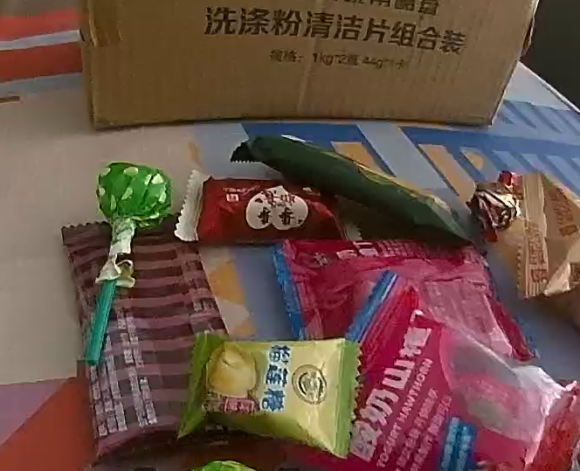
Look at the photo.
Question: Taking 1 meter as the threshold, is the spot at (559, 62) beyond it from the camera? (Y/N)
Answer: N

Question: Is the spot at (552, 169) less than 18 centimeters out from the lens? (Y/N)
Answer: N

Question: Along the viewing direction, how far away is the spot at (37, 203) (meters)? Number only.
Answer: 0.196

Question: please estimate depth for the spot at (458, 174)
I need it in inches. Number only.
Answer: 10.3

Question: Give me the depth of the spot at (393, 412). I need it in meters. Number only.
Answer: 0.121

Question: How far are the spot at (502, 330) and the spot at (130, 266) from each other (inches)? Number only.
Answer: 4.7

